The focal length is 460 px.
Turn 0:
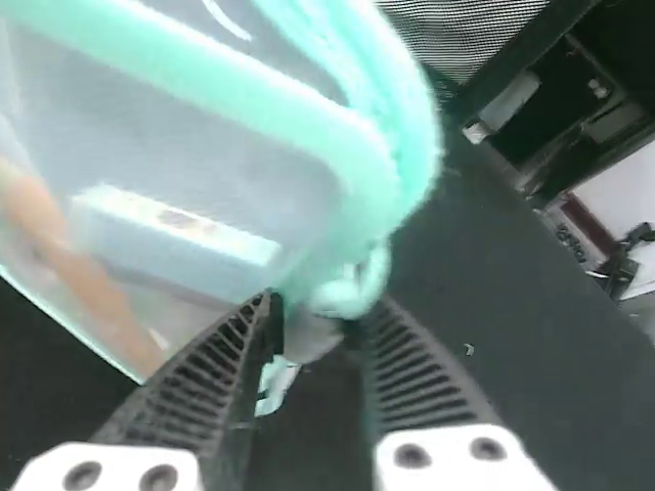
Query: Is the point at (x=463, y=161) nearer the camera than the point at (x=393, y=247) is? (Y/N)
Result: N.
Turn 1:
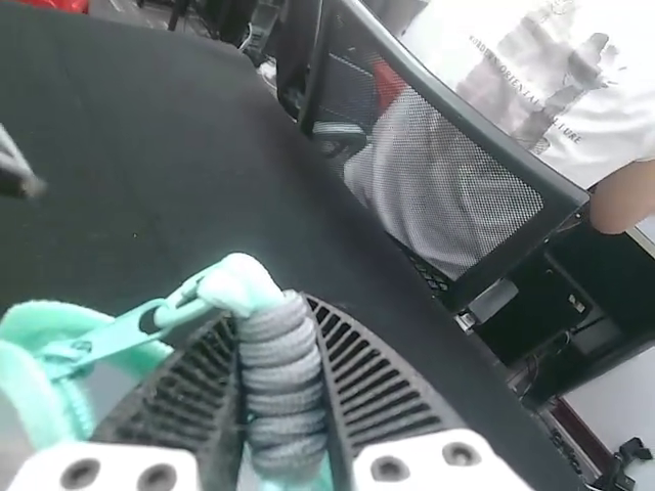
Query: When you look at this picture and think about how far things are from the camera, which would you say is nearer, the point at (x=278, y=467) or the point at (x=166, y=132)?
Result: point at (x=278, y=467)
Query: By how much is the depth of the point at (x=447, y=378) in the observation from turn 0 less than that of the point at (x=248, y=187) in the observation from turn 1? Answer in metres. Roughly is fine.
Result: 0.38
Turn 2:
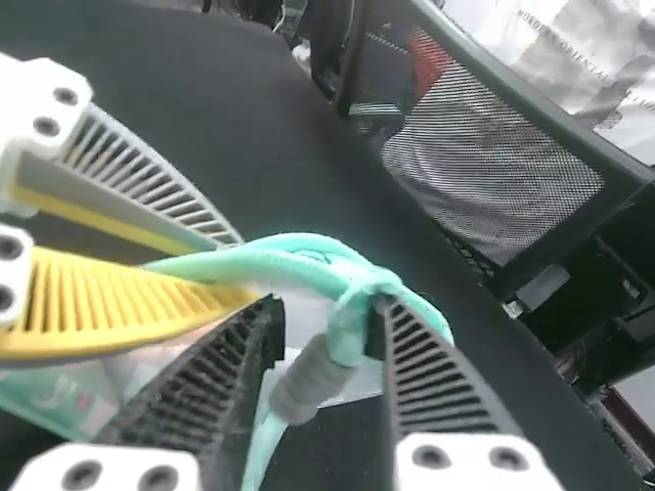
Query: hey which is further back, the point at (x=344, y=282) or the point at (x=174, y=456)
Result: point at (x=344, y=282)
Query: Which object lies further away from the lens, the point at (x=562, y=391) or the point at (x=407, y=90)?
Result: point at (x=407, y=90)
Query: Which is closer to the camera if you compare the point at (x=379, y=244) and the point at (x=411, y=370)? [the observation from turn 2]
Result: point at (x=411, y=370)
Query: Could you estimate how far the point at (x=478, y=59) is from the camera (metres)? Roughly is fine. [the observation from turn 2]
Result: 0.53
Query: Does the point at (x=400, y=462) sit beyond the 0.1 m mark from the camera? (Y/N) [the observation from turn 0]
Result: N.
